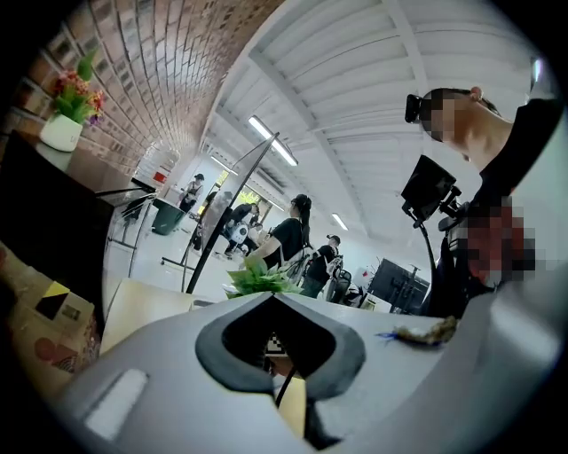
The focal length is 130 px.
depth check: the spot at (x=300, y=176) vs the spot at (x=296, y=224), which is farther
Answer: the spot at (x=300, y=176)
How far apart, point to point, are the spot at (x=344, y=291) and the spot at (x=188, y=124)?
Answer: 3.88 m
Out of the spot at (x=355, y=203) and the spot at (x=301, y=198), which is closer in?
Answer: the spot at (x=301, y=198)
